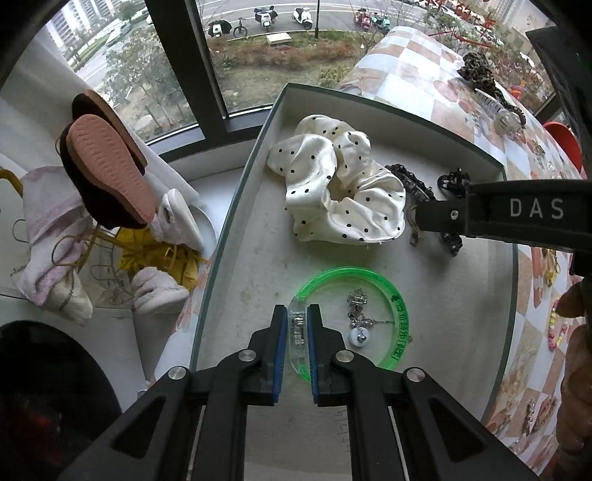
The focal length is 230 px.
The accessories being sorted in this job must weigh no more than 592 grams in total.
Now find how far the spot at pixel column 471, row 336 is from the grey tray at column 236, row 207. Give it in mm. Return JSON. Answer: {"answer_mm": 202}
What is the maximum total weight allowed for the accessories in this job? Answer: The accessories may weigh no more than 592 grams in total.
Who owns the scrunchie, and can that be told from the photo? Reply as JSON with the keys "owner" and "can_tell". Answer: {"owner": null, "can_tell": false}
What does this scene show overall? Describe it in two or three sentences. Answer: A gripper reaches over a shallow grey tray that holds a fabric scrunchie, a ring-shaped bracelet and a few small accessories. The tray sits by a window that looks down on greenery, a road and parked scooters. A checked cloth lies to the right, and slippers and small cloth items hang on the left.
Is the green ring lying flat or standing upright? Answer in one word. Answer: Flat
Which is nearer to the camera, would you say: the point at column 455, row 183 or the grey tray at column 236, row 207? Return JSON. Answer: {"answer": "grey tray"}
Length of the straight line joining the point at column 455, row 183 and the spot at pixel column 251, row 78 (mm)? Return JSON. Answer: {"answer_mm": 1675}
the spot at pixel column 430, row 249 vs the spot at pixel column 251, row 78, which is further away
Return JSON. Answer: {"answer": "spot at pixel column 251, row 78"}
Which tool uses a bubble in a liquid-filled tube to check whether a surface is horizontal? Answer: A spirit level uses a bubble in a liquid-filled tube to do this.
